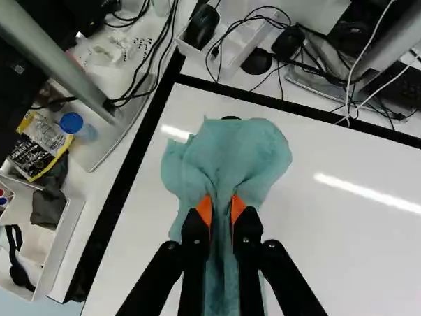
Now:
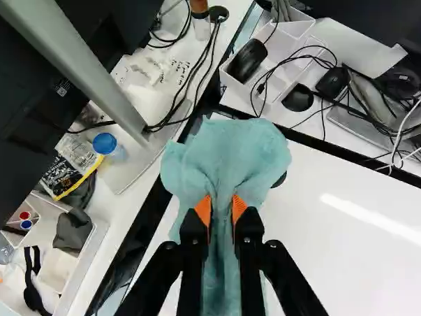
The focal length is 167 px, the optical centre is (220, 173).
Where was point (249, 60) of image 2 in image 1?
[203, 26]
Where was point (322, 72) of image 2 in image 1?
[277, 33]
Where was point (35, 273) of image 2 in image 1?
[18, 250]
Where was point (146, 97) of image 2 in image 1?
[110, 76]
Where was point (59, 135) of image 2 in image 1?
[23, 113]
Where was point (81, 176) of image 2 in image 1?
[53, 157]
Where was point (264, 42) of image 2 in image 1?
[215, 7]
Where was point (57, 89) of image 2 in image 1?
[14, 66]
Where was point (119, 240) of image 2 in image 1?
[95, 214]
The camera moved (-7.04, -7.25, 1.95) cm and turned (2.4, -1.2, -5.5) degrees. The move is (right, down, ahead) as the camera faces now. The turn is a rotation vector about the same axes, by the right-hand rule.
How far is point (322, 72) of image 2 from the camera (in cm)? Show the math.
In image 1: (277, 33)
Lens distortion: small
Corrected for the turn = (277, 33) rotated by (-2.4, 1.2, 5.5) degrees = (292, 49)
Disparity in x = 292 - 322 = -30 px
Pixels from centre = 292 - 220 = 72 px
Depth = (focal length × move right - pixels from centre × move ahead) / disparity = (167 × (-7.04) - 72 × 1.95) / (-30) = (-1175.68 - 140.4) / (-30) = -1316.08 / (-30) = 43.9 cm
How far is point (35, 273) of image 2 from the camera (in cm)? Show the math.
In image 1: (18, 250)
Lens distortion: too large to triangulate
Depth ≈ 36.7 cm
